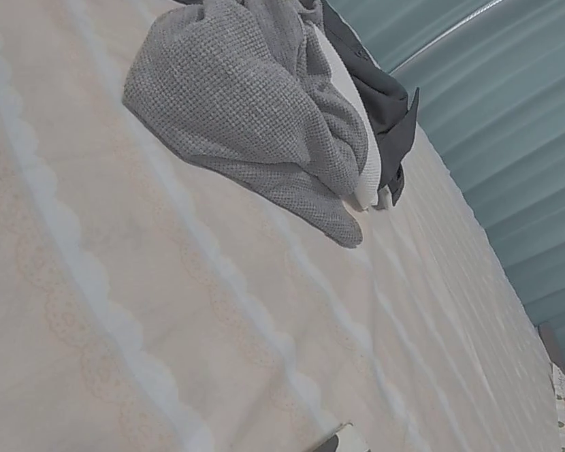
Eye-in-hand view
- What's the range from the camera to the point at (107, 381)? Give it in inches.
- 5.1 in
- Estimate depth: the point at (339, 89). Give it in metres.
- 0.330 m
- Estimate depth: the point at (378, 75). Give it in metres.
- 0.381 m
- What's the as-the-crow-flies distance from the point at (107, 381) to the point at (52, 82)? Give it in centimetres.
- 18.3 cm
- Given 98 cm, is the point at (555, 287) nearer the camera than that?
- nope
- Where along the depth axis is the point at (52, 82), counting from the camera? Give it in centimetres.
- 20.2 cm
